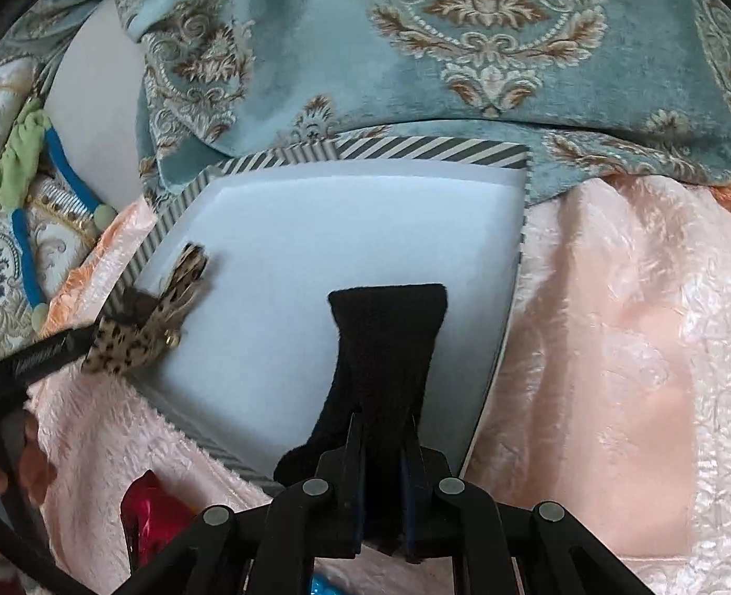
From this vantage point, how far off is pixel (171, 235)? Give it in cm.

Somewhere near 29.8 cm.

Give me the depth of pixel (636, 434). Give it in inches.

3.8 in or so.

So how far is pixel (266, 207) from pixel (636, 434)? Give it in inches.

12.3 in or so.

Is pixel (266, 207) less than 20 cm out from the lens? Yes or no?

No

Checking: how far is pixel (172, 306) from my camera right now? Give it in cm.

The camera is 21.2 cm from pixel (172, 306).

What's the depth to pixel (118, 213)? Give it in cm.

About 61.0 cm from the camera.

